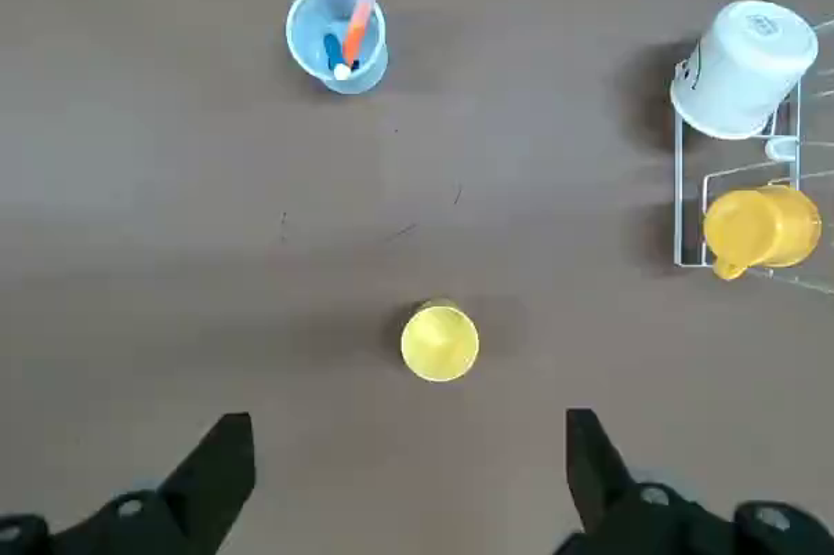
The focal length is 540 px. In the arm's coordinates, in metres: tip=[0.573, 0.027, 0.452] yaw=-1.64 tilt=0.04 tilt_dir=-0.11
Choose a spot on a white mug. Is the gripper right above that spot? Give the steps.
White mug: pixel (746, 73)
Spot straight below the gripper: (436, 245)
Offset right in the picture ≈ 0.258 m
Offset up in the picture ≈ 0.157 m
Picture right, in the arm's axes = (cos(yaw), sin(yaw)) = (cos(-1.64), sin(-1.64)) = (-0.069, -0.998)
Picture up, in the arm's axes = (-sin(yaw), cos(yaw)) = (0.998, -0.069)
Move = offset right · picture right + offset up · picture up = 0.258 · (-0.069, -0.998) + 0.157 · (0.998, -0.069) = (0.139, -0.268) m
New position = tip + move = (0.573, 0.027) + (0.139, -0.268) = (0.712, -0.241) m
Distance to move = √(0.139² + (-0.268)²) = 0.302 m
Lined up (within 0.02 m)? 0.302 ≥ 0.02, so no
